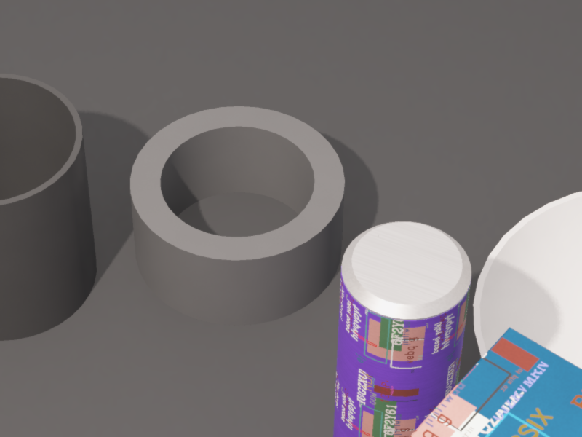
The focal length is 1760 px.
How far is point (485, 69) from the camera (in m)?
0.995
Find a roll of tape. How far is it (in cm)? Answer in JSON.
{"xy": [240, 264], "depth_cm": 83.2}
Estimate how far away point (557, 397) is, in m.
0.585
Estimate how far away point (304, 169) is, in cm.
88.7
